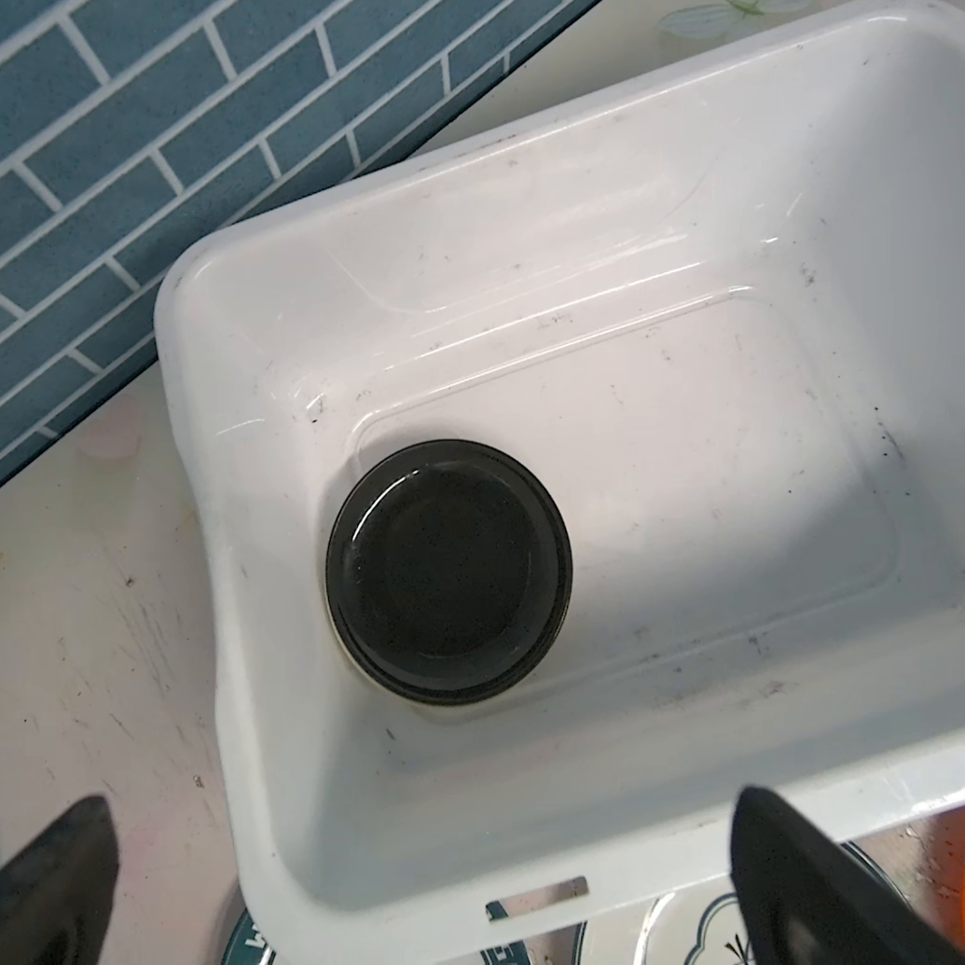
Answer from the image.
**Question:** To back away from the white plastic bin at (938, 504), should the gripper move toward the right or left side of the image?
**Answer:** Left

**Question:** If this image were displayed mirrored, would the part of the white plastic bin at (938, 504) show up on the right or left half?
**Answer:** Left

